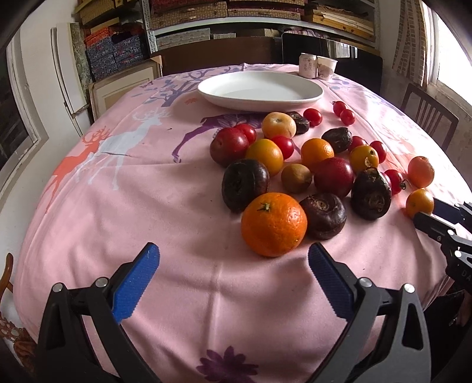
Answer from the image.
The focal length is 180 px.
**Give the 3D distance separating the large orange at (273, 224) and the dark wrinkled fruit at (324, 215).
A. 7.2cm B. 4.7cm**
B

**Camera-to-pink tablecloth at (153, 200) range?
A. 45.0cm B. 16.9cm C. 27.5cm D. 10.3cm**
B

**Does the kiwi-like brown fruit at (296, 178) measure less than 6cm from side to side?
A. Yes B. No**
A

